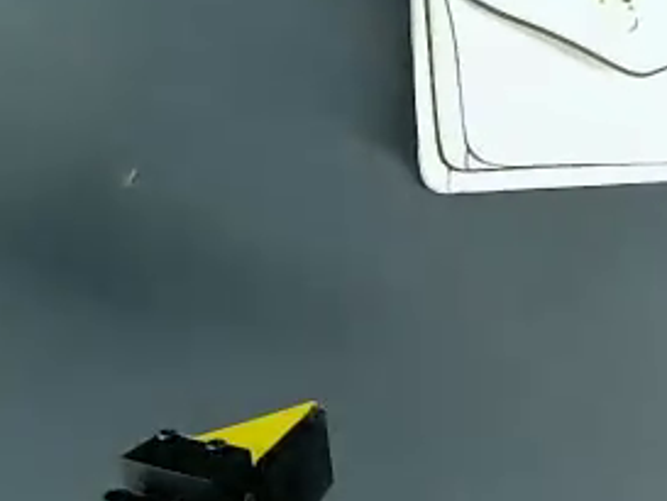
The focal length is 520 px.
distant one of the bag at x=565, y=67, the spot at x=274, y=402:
the spot at x=274, y=402
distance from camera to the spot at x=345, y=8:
27.4 centimeters
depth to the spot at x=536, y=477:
27.1 centimeters
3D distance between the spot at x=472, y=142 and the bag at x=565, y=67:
6.6 centimeters
